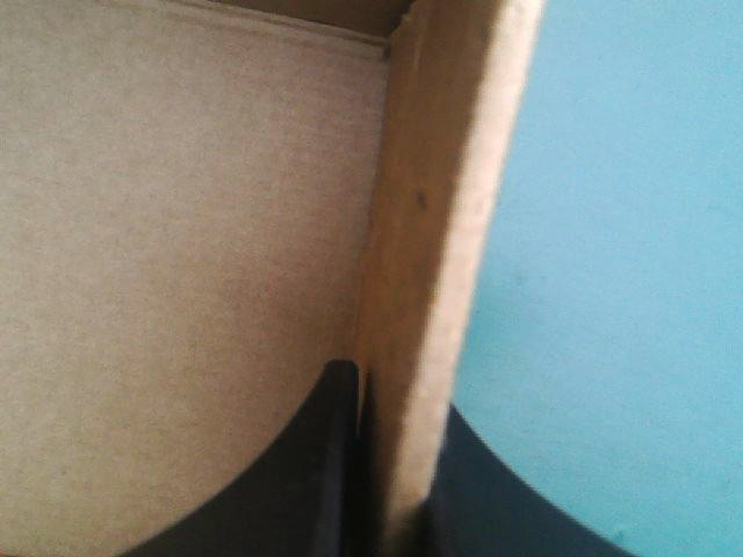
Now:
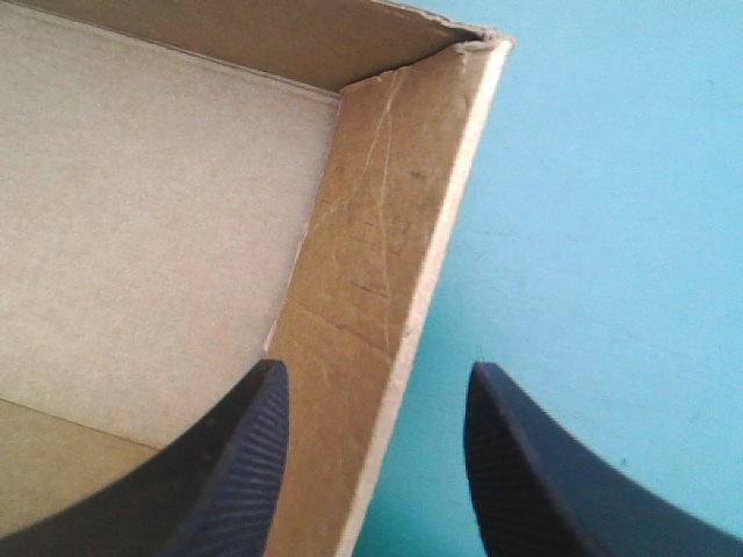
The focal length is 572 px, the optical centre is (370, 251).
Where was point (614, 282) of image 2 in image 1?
[647, 294]
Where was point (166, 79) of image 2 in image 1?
out of view
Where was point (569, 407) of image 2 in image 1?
[555, 457]
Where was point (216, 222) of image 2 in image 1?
[68, 130]
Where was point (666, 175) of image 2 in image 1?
out of view
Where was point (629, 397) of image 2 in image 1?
[639, 452]
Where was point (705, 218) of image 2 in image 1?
out of view
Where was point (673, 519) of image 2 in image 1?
on the gripper
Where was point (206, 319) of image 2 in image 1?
[43, 278]
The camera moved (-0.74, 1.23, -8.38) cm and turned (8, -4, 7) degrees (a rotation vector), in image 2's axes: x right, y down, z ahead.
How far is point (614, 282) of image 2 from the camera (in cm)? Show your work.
Same point in image 1: (647, 294)
Lens distortion: small
Without the rotation = (647, 294) rotated by (-8, 4, -7) degrees = (712, 340)
Disparity in x = 712 - 614 = 98 px
Pixels from centre = 712 - 370 = 342 px
Depth = (focal length · move right - pixels from centre · move ahead) / disparity = (572 · (-0.74) - 342 · (-8.38)) / 98 = (-423.28 - (-2865.96)) / 98 = 2442.68 / 98 = 24.9 cm
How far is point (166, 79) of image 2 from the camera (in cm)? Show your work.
Same point in image 1: out of view, so can't triangulate
Depth by eye ≈ 26.1 cm
